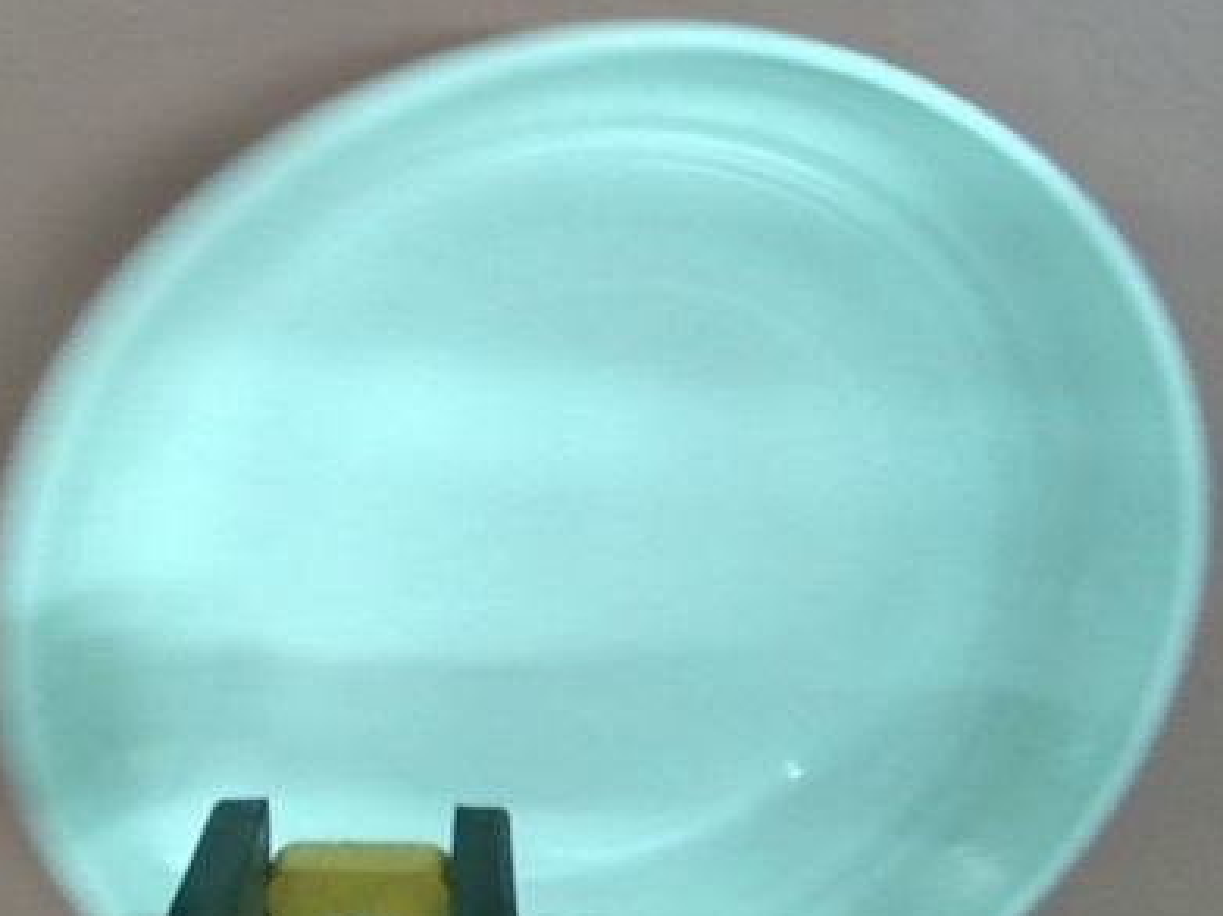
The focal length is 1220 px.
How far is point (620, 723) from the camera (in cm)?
22.9
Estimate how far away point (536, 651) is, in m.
0.22
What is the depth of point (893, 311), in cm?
20.4
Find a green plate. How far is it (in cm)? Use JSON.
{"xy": [649, 436], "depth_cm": 20.9}
